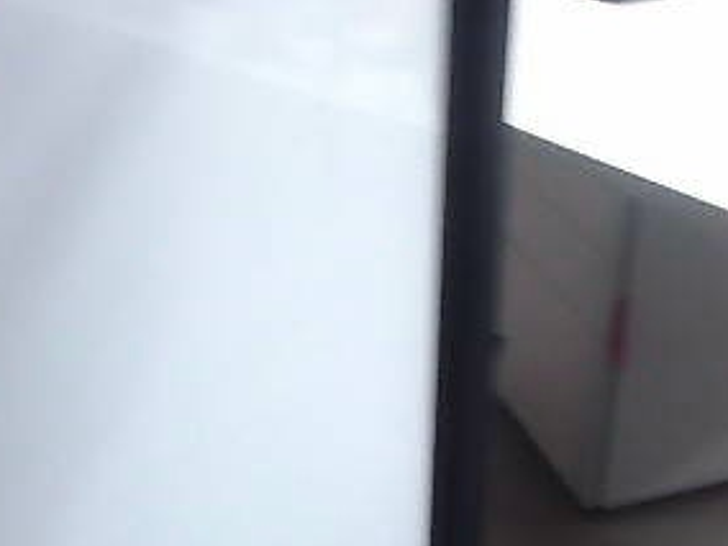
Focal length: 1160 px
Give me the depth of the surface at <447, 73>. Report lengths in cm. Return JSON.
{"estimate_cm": 56.0}
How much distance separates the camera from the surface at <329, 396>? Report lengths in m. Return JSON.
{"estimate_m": 0.577}
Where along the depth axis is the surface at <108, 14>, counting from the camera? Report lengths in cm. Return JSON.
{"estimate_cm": 41.6}
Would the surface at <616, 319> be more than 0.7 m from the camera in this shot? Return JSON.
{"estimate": true}
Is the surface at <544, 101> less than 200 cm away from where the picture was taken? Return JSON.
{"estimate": true}
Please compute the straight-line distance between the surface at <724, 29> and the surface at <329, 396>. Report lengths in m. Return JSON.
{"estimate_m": 1.160}
